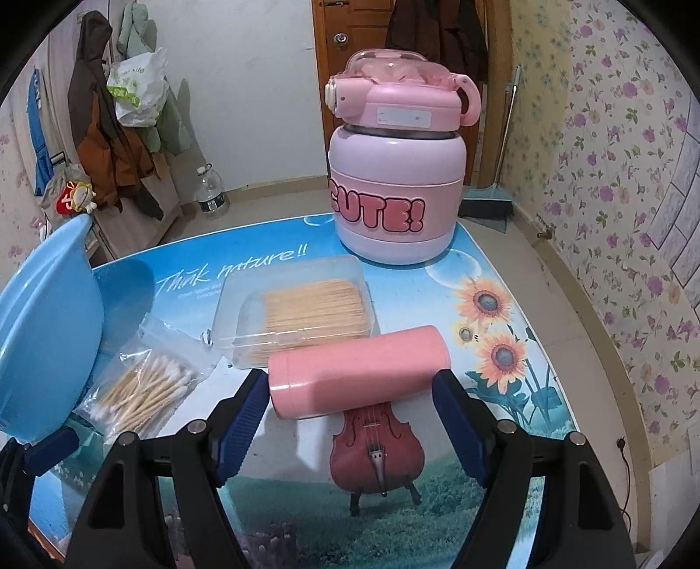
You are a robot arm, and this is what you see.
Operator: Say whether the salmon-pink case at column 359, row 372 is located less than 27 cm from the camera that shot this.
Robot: yep
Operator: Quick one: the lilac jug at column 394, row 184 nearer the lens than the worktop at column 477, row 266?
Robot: yep
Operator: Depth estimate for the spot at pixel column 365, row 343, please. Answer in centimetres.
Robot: 12.7 cm
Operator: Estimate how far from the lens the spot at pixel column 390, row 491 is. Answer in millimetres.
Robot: 103 mm
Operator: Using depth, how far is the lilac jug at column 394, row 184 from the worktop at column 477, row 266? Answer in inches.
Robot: 4.2 in
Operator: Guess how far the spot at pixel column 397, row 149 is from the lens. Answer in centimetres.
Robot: 14.1 cm
